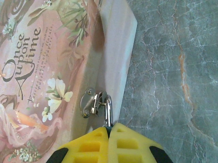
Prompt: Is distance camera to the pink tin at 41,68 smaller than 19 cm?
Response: yes

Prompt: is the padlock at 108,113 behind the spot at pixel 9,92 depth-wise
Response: no

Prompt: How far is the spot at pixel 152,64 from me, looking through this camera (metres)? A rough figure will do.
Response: Close to 0.16 m.

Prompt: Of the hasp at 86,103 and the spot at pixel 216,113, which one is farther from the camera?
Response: The spot at pixel 216,113 is deeper.

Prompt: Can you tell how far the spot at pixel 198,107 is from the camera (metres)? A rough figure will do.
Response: Its depth is about 0.13 m.

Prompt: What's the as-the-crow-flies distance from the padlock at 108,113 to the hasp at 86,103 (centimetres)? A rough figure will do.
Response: 2 cm or so.

